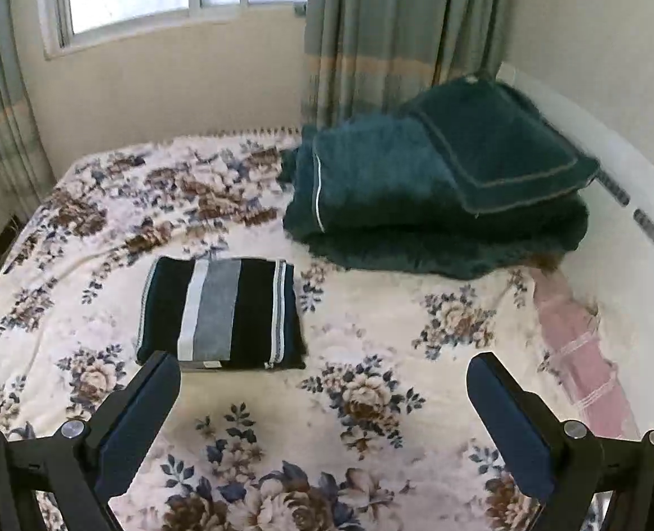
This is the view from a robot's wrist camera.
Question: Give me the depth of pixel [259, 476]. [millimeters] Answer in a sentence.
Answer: From the viewpoint of this photo, pixel [259, 476] is 500mm away.

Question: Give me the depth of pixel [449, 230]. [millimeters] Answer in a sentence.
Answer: From the viewpoint of this photo, pixel [449, 230] is 753mm away.

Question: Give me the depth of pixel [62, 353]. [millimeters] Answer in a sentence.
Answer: From the viewpoint of this photo, pixel [62, 353] is 590mm away.

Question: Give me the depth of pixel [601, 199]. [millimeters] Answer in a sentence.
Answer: From the viewpoint of this photo, pixel [601, 199] is 713mm away.

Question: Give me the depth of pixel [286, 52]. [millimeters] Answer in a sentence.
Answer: From the viewpoint of this photo, pixel [286, 52] is 1228mm away.

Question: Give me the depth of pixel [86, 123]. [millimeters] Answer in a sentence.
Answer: From the viewpoint of this photo, pixel [86, 123] is 1294mm away.

